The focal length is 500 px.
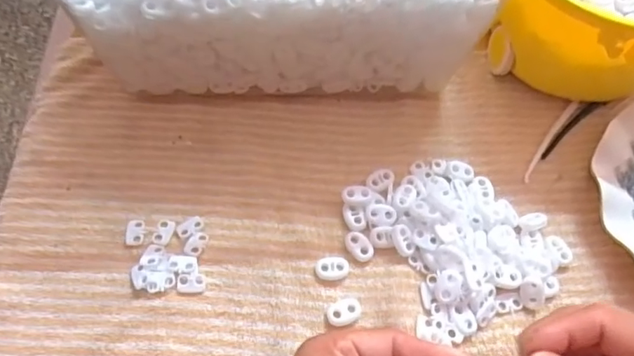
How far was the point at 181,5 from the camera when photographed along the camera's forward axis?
30.6 centimetres

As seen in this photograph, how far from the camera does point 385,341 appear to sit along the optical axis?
0.854 feet

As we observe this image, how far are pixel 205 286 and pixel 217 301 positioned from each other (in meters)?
0.013

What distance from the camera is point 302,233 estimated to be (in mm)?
352

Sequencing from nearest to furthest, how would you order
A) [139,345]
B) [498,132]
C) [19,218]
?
[139,345], [19,218], [498,132]

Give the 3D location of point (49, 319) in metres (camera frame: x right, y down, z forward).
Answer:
(-0.170, 0.090, 0.319)

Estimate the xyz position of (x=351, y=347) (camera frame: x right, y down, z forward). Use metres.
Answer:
(0.017, 0.087, 0.256)

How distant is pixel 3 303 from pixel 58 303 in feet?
0.111

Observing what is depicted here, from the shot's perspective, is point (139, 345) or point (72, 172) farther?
point (72, 172)

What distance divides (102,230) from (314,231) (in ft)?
0.484

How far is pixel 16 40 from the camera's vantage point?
1.109 meters

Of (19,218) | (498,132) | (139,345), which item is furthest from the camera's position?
(498,132)

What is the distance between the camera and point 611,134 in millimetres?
378

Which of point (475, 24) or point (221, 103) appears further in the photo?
point (221, 103)

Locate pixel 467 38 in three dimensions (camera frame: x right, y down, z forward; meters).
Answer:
(0.102, -0.095, 0.338)

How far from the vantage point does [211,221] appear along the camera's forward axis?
0.353 m

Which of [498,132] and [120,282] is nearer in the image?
[120,282]

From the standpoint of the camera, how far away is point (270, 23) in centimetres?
31.6

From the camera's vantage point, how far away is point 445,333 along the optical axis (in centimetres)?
32.0

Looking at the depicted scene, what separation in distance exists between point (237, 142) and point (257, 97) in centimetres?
4.7

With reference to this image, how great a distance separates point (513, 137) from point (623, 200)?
9.0 centimetres

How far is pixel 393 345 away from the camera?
260 mm

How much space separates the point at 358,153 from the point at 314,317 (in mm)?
129
